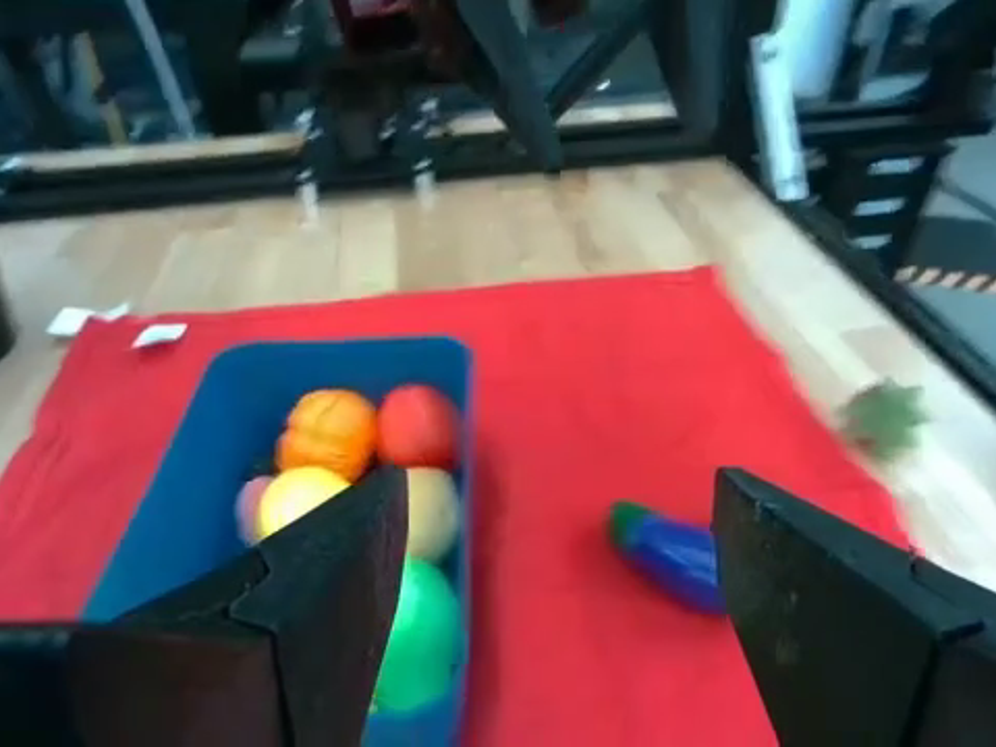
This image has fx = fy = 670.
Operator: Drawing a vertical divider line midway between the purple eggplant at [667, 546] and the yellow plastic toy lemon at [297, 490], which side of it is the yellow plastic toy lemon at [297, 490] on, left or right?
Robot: left
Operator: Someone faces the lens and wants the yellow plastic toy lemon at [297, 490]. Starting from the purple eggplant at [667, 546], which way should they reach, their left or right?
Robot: right
